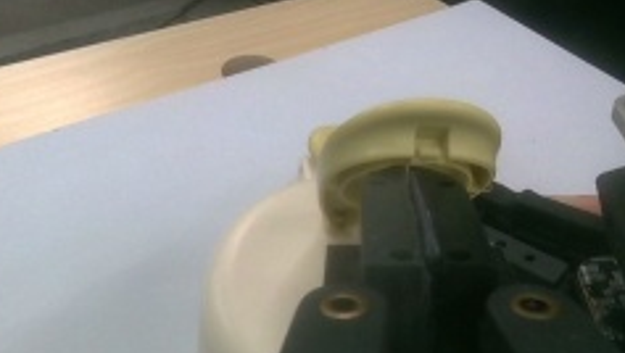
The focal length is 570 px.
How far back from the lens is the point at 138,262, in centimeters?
26.7 cm
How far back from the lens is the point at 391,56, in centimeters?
43.7 cm
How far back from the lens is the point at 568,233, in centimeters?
16.9 cm
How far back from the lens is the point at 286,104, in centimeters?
37.1 cm
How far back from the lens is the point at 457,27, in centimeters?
48.9 cm
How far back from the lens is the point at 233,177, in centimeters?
31.5 cm
